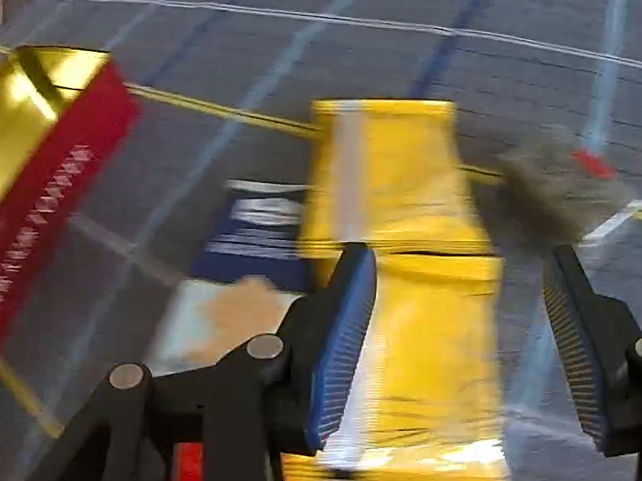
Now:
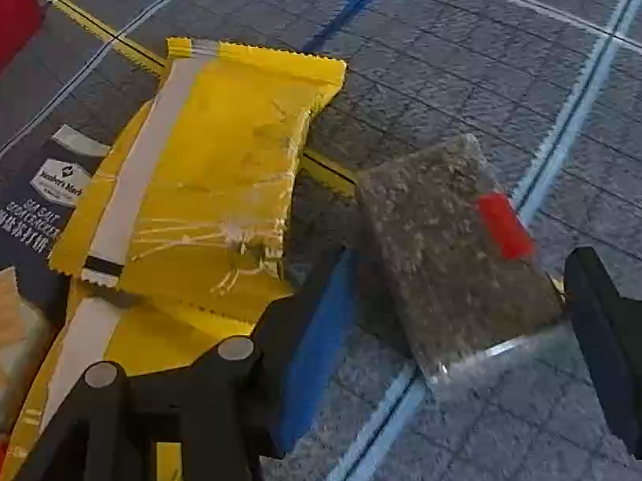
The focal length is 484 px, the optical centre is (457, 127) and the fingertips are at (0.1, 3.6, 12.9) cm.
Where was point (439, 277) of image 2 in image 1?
[572, 194]
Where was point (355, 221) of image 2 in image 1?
[499, 193]
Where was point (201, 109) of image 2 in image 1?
[373, 142]
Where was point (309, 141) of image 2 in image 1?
[455, 152]
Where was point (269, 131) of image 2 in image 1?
[429, 147]
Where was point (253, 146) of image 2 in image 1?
[422, 158]
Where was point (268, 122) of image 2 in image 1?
[425, 142]
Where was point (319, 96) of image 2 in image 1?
[446, 124]
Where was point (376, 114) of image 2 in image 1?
[484, 131]
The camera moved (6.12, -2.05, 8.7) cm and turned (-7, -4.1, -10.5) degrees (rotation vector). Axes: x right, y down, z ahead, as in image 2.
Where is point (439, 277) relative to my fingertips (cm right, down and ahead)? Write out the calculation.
Same point in image 1: (572, 194)
Lens distortion: small
With the camera's turn undone = (572, 194) rotated by (7, 4.1, 10.5) degrees = (599, 159)
Parallax in x = 599 − 439 = 160 px
Pixels from centre = 599 − 457 = 142 px
Depth = (focal length × move right − pixels from centre × move ahead) / parallax = (484 × 6.12 − 142 × 8.7) / 160 = (2962.08 − 1235.4) / 160 = 1726.68 / 160 = 10.8 cm
Right of the camera ≈ -0.4 cm
Down from the camera ≈ 3.5 cm
Offset = (right, down, depth) − fingertips = (-0.4, 3.5, 10.8) − (0.1, 3.6, 12.9) = (-0.5, -0.1, -2.1) cm
If I closed now, would that point be between the fingertips? yes
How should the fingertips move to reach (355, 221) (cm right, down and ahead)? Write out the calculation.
Same point in image 1: (499, 193)
Lens distortion: small
With the camera's turn undone = (499, 193) rotated by (7, 4.1, 10.5) degrees = (526, 144)
Parallax in x = 526 − 355 = 171 px
Pixels from centre = 526 − 457 = 69 px
Depth = (focal length × move right − pixels from centre × move ahead) / parallax = (484 × 6.12 − 69 × 8.7) / 171 = (2962.08 − 600.3) / 171 = 2361.78 / 171 = 13.8 cm
Right of the camera ≈ -3.0 cm
Down from the camera ≈ 2.8 cm
Offset = (right, down, depth) − fingertips = (-3.0, 2.8, 13.8) − (0.1, 3.6, 12.9) = (-3.1, -0.8, 0.9) cm
If I closed now, would that point be between the fingertips? maybe
